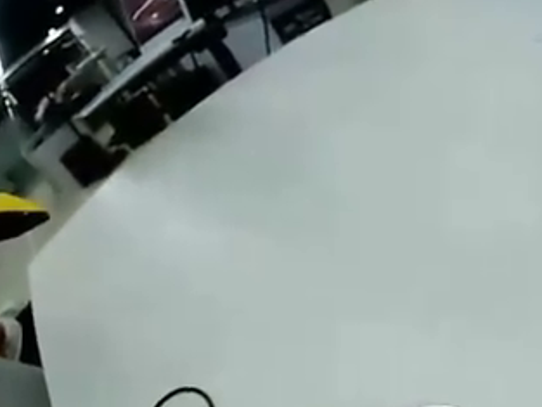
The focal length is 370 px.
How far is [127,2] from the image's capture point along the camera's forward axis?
2.441 ft

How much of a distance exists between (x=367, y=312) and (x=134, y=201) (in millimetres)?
307

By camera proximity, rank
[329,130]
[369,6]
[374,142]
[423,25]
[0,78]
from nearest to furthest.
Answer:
1. [374,142]
2. [329,130]
3. [423,25]
4. [369,6]
5. [0,78]

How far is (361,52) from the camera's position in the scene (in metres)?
0.441

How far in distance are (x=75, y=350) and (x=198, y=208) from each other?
15.0cm

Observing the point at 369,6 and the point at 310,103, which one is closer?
the point at 310,103

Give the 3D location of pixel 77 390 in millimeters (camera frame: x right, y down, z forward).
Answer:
(-130, 119, 195)

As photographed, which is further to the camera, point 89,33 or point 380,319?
point 89,33

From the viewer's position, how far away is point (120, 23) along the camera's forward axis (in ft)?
14.184

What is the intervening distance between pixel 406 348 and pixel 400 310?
19mm

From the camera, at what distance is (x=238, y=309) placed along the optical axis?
0.620 ft

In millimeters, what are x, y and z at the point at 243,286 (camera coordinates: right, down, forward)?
(-16, 47, 202)

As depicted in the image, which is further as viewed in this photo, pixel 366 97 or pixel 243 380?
pixel 366 97

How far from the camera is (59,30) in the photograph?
397.4 cm

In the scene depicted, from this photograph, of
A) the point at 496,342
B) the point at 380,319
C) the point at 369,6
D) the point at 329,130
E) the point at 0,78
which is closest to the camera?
the point at 496,342

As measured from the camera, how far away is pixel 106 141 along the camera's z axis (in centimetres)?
376.3

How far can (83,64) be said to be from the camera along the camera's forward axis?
3.484 meters

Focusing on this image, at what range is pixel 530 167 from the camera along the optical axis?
17.4 cm

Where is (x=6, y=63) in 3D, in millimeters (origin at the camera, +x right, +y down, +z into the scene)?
(-3420, -2124, 3740)

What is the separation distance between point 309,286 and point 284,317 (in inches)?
0.82

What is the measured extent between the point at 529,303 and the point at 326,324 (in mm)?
92

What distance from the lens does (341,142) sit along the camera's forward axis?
0.277m

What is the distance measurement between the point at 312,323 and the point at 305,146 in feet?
0.559
